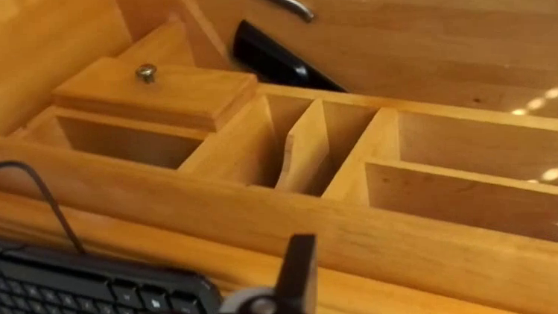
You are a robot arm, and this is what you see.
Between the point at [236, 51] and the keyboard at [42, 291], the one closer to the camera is the keyboard at [42, 291].
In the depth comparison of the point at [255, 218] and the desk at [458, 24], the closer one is the point at [255, 218].
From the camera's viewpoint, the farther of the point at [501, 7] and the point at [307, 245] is the point at [501, 7].
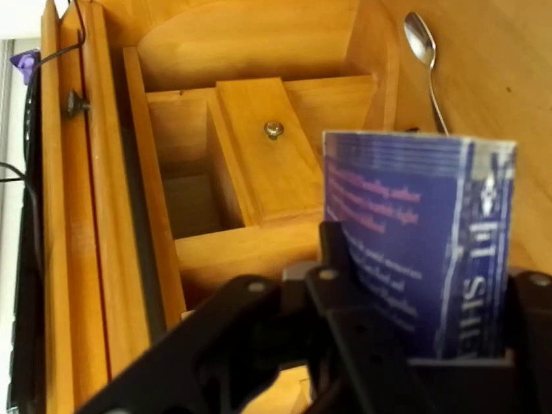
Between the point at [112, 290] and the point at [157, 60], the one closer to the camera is the point at [112, 290].
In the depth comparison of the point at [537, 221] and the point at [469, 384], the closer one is the point at [469, 384].
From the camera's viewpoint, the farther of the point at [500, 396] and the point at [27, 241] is the point at [27, 241].
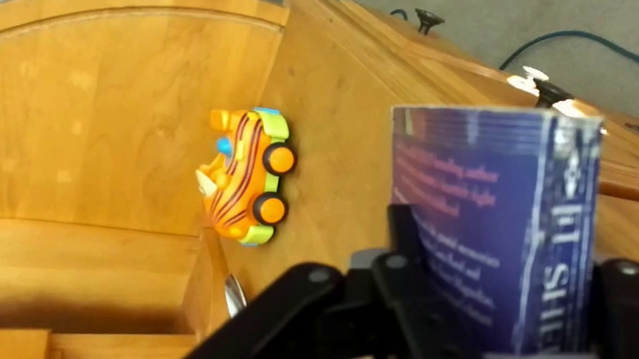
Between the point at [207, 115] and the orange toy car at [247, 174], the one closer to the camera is the orange toy car at [247, 174].
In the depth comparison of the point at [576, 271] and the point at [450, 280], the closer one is the point at [576, 271].
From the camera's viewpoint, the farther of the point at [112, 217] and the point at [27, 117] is the point at [112, 217].
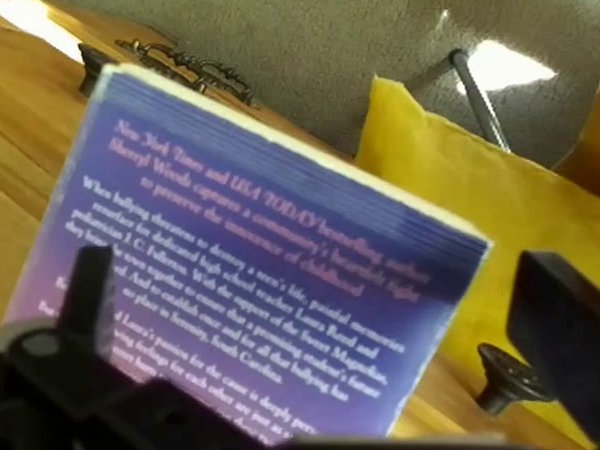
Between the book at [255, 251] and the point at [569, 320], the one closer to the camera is the point at [569, 320].
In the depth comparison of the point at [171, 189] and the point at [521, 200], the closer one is the point at [171, 189].
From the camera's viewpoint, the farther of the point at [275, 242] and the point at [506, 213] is the point at [506, 213].
